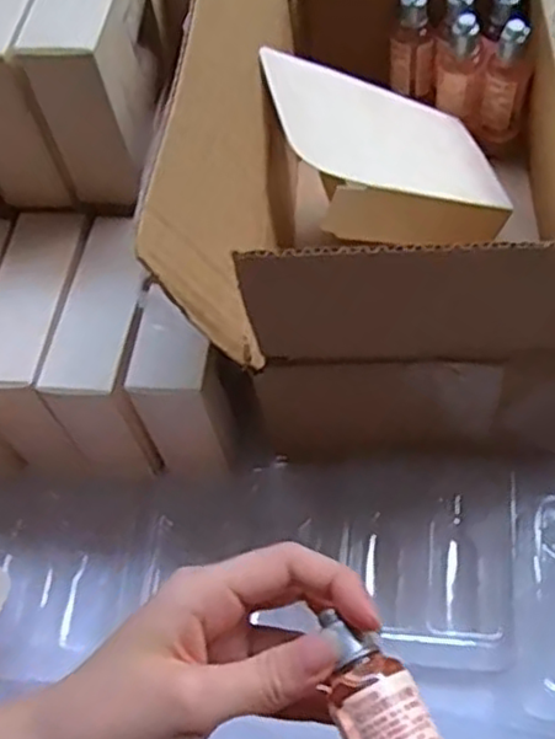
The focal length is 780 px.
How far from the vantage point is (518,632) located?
0.363 m

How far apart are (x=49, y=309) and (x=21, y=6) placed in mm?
138

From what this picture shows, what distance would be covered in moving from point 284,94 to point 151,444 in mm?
198

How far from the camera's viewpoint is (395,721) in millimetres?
243

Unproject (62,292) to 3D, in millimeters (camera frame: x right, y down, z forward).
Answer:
(-104, -37, 391)

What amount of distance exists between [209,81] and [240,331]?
11.7 cm

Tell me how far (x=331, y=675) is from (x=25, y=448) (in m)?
0.227

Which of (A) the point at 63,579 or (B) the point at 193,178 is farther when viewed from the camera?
(A) the point at 63,579

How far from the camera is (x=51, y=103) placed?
0.374 metres

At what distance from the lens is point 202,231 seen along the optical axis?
34.2 cm

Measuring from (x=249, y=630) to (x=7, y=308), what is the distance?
19.8cm

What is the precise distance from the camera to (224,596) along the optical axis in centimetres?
27.0

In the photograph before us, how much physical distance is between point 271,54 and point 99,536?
276 millimetres

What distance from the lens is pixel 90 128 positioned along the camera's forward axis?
38.3 centimetres

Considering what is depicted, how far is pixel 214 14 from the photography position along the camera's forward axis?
391 mm

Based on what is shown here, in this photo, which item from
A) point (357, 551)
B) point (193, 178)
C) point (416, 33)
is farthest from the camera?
point (416, 33)

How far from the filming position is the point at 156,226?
314mm

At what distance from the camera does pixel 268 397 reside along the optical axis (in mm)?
371

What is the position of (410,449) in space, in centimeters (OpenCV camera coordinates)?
(6.8, 4.1, 39.1)

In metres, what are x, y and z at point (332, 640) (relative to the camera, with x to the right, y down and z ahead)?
(0.019, 0.092, 0.261)

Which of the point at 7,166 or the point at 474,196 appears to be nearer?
the point at 7,166

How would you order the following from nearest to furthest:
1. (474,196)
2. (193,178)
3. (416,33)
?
(193,178)
(474,196)
(416,33)
